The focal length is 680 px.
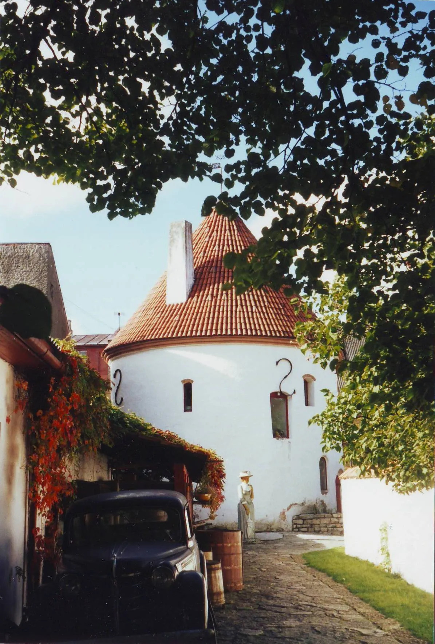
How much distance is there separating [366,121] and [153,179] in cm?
198

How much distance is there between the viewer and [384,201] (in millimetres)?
5594

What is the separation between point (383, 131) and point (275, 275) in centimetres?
156

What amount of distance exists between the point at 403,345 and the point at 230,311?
1768cm

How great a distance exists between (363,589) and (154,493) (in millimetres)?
4311

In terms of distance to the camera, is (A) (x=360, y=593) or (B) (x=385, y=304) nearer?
(B) (x=385, y=304)

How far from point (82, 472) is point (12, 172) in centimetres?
457

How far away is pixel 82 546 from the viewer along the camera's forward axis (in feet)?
20.6

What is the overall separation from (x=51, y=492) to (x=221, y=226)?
16.9 m

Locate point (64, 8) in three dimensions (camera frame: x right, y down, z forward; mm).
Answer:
(-1296, -2669, 5820)

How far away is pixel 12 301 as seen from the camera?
530 cm

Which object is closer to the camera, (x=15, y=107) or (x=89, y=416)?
(x=15, y=107)

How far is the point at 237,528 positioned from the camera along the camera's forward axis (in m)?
20.3

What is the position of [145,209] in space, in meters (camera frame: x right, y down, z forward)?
(-0.68, -1.05, 6.42)

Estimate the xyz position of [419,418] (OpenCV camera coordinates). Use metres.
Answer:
(1.91, 0.92, 6.48)

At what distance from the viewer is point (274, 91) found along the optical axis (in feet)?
18.9

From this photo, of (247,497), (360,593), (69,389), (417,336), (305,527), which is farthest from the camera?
(305,527)

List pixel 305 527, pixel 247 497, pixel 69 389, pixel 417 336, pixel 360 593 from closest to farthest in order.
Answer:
pixel 417 336 → pixel 69 389 → pixel 360 593 → pixel 247 497 → pixel 305 527

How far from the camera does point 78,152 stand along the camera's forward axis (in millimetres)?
6609

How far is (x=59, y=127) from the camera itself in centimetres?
664

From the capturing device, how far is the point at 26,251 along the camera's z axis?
6387 millimetres

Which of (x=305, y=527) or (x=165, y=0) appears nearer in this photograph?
(x=165, y=0)

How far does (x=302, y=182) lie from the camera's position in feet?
18.0
